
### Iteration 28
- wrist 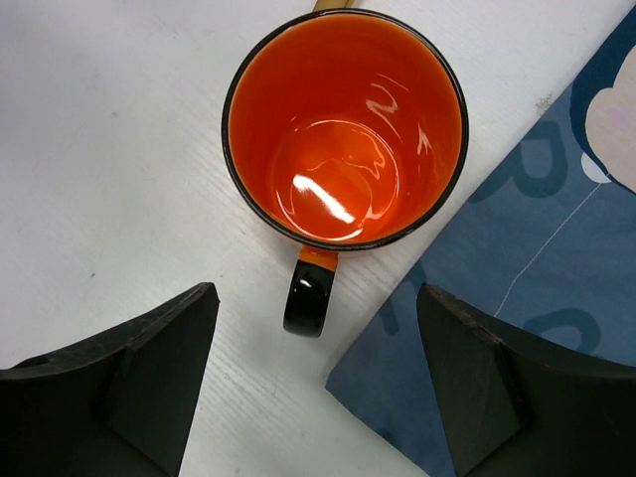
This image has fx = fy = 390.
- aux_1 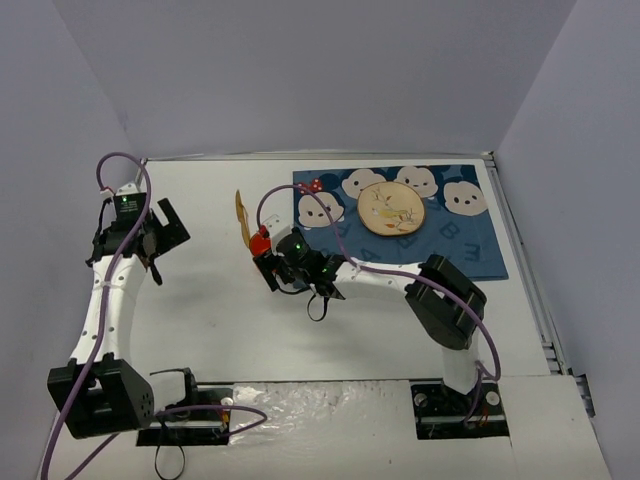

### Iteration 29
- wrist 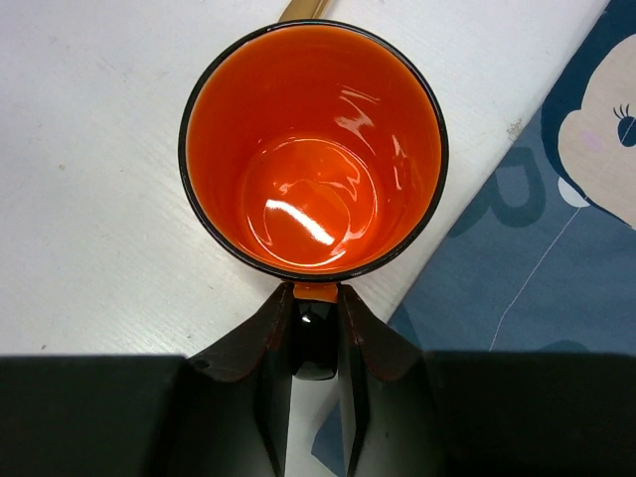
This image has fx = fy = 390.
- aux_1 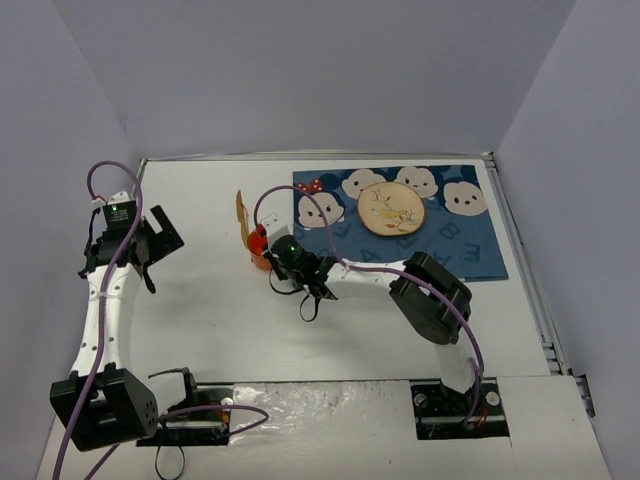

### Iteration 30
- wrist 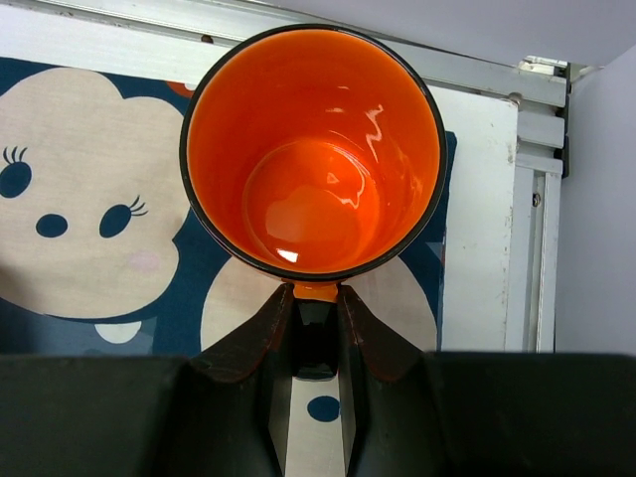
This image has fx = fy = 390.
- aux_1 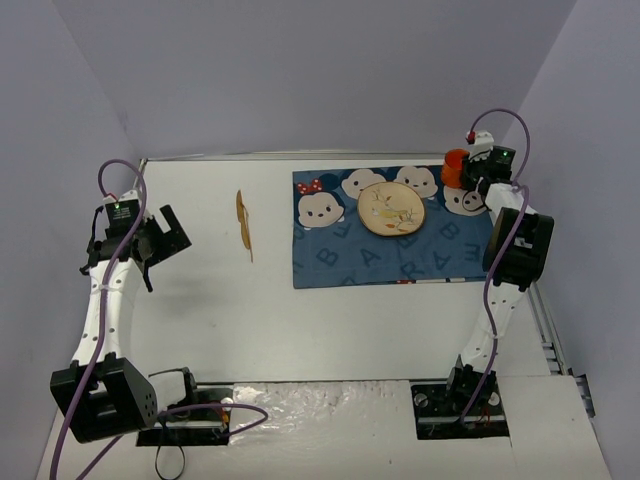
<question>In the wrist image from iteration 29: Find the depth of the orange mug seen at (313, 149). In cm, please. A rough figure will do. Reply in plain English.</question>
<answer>Somewhere near 17 centimeters.</answer>
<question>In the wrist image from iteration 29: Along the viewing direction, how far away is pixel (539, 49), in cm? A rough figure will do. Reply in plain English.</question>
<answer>That's 23 centimeters.</answer>
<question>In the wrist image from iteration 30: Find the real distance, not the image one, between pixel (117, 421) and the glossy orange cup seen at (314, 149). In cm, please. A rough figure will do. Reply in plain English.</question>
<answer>approx 14 centimeters</answer>
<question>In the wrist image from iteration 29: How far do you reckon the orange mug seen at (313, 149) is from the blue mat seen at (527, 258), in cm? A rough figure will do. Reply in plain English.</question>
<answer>13 centimeters or so.</answer>
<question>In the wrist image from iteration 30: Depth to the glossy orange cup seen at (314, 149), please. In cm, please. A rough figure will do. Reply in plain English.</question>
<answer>The depth is 16 centimeters.</answer>
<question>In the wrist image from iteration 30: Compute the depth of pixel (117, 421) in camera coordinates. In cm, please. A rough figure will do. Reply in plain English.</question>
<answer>I'd estimate 3 centimeters.</answer>
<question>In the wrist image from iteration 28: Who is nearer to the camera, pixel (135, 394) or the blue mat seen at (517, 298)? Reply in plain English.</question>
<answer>Pixel (135, 394), it seems.</answer>
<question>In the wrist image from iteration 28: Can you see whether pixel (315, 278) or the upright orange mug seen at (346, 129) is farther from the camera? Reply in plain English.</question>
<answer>I think the upright orange mug seen at (346, 129).</answer>
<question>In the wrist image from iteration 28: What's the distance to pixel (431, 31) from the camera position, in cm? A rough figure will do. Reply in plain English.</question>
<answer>Looks like 23 centimeters.</answer>
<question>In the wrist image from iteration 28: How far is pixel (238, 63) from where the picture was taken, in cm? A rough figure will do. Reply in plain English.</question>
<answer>About 23 centimeters from the camera.</answer>
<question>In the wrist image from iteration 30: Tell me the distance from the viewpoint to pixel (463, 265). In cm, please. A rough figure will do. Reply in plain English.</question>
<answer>Depth: 22 centimeters.</answer>
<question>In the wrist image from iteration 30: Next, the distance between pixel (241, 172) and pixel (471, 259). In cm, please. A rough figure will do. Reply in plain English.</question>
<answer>14 centimeters</answer>
